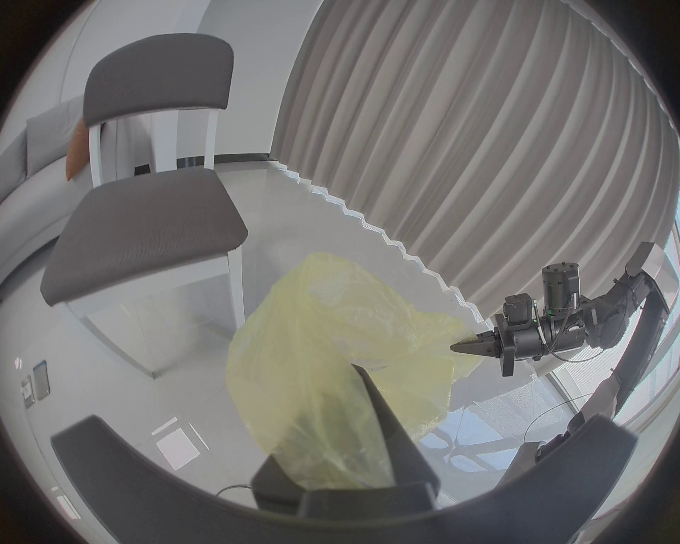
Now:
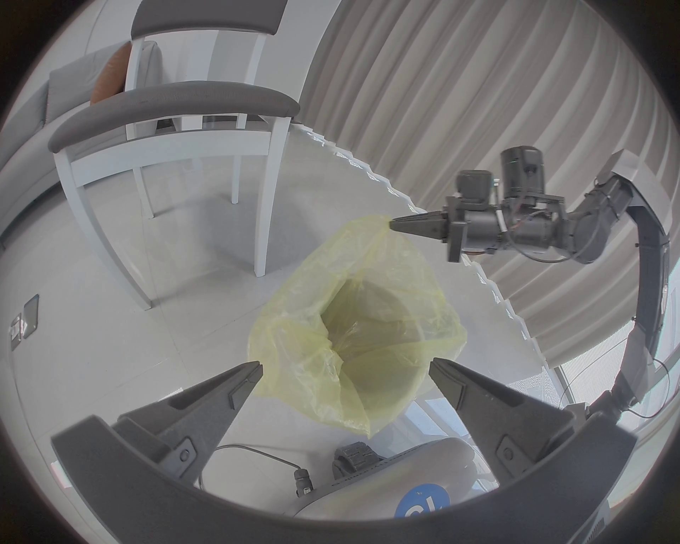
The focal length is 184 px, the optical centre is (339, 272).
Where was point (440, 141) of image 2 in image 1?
[409, 174]
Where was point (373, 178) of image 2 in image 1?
[348, 215]
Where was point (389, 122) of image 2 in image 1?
[359, 158]
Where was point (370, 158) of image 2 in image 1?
[344, 193]
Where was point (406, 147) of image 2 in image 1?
[377, 181]
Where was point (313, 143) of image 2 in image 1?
[289, 181]
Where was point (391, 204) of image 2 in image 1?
[365, 241]
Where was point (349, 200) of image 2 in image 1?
[323, 246]
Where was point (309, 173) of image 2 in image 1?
[284, 221]
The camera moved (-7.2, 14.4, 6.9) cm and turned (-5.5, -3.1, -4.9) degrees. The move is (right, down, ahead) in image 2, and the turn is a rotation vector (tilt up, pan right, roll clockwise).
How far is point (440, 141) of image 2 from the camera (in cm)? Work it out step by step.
Match in image 1: (409, 174)
Lens distortion: too large to triangulate
Depth by eye ≈ 97.9 cm
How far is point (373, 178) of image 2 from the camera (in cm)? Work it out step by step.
Match in image 1: (348, 215)
Lens distortion: too large to triangulate
Depth by eye ≈ 137.4 cm
